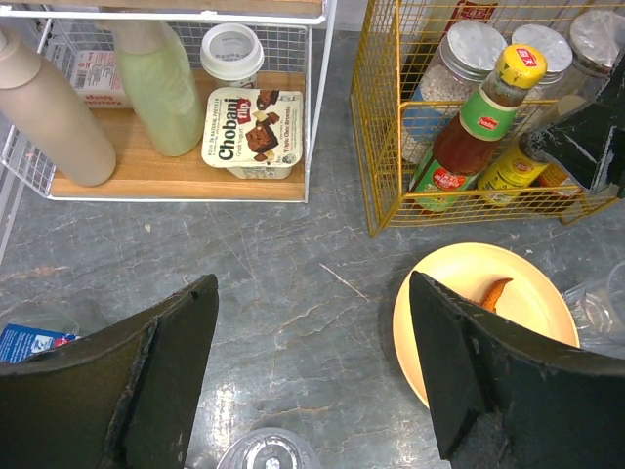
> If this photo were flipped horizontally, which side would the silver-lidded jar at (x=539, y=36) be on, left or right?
Left.
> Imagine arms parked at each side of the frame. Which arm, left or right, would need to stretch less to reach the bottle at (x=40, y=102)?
Left.
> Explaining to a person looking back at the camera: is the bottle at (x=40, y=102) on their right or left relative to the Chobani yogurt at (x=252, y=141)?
Right.
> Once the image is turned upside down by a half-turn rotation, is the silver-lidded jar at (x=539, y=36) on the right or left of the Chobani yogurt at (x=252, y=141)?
Left.
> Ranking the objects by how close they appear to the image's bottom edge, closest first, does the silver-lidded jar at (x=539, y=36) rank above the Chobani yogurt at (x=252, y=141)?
No.
